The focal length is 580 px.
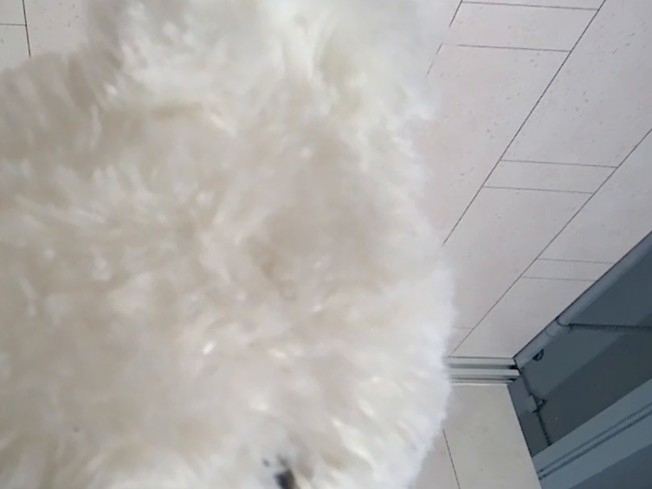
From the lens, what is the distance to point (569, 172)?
76.6 cm

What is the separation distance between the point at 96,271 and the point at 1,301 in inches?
0.58

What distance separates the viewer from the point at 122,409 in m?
0.08

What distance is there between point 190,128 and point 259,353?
36 mm

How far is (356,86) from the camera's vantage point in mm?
111

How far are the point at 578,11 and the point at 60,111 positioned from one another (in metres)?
0.60

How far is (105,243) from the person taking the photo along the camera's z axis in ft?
0.27

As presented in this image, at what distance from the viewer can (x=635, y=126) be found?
0.73 meters

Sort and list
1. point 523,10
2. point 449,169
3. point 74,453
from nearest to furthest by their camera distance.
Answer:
point 74,453 → point 523,10 → point 449,169

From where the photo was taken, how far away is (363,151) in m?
0.11

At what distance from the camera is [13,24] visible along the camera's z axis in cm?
48.6

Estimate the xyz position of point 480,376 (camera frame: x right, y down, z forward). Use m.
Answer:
(0.236, 0.210, 1.070)

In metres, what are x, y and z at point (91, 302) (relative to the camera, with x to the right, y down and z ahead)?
(-0.034, 0.008, 0.079)

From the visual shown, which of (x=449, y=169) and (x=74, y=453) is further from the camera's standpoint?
(x=449, y=169)

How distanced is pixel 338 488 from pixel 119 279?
48 mm

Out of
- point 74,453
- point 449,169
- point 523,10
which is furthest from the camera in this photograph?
point 449,169

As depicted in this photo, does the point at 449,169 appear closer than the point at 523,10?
No

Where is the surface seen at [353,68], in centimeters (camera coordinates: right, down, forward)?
(0.3, -2.8, 11.1)

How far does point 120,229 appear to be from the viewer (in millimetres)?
84

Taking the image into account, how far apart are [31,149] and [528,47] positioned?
0.60m

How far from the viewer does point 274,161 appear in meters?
0.10

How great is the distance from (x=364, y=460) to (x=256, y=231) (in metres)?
0.04
